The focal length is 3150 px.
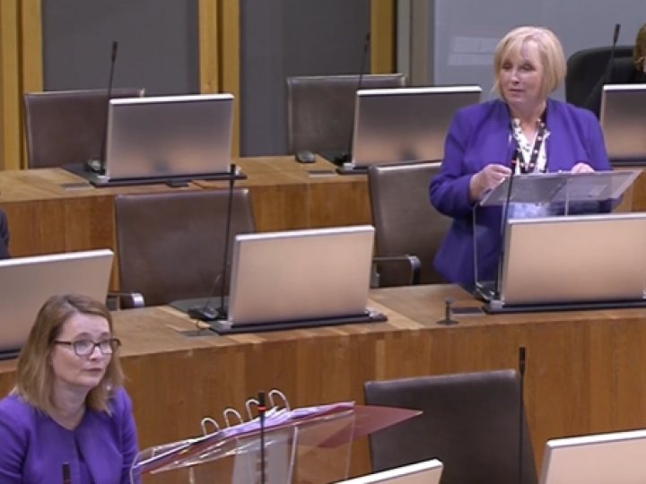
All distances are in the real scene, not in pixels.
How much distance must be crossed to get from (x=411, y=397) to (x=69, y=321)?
98 centimetres

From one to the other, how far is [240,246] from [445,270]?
1.57 m

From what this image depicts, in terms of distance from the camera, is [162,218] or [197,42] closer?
[162,218]

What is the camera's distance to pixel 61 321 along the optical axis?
587 centimetres

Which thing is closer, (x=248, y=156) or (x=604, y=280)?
(x=604, y=280)

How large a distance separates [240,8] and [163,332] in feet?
26.6

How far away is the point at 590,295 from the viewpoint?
7885 millimetres

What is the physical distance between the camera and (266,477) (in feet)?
17.2

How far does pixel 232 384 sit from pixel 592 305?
111 centimetres

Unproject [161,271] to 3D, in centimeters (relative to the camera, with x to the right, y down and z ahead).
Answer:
(-47, 9, 919)

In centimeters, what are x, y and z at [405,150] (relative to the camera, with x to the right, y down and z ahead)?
(29, -32, 1091)

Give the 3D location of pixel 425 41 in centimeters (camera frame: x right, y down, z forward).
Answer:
(50, -97, 1528)

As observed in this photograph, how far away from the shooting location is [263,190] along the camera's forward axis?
10.5 m

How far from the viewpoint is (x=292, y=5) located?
15703mm

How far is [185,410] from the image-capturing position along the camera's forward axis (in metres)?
7.13

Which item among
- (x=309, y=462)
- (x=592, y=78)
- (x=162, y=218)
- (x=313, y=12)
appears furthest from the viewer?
(x=313, y=12)

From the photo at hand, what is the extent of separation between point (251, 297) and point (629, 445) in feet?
7.34

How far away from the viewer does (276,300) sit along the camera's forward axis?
292 inches

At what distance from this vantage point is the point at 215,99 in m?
10.3

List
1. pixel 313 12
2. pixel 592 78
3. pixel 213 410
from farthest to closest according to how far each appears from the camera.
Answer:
pixel 313 12
pixel 592 78
pixel 213 410

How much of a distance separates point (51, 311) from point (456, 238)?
2820mm

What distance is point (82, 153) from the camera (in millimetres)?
11822

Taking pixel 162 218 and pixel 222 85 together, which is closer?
pixel 162 218
